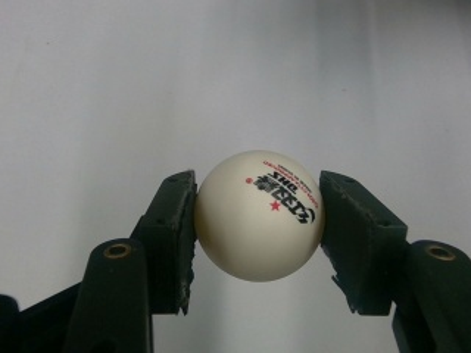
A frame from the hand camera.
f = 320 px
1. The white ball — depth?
Roughly 7.1 cm
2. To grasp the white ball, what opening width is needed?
Roughly 3.2 cm
